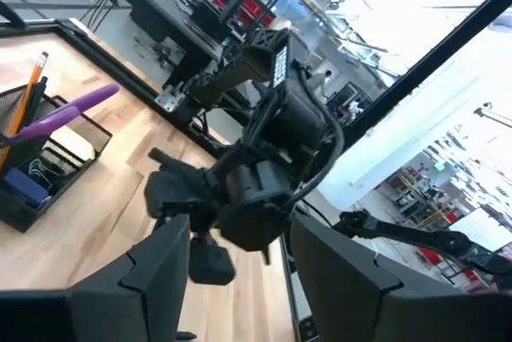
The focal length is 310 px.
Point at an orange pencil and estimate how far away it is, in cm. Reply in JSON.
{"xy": [1, 157], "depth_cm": 30.6}
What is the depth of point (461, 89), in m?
3.661
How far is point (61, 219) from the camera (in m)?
0.372
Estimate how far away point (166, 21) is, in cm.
123.5
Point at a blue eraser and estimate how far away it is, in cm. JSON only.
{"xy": [18, 180], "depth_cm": 32.8}
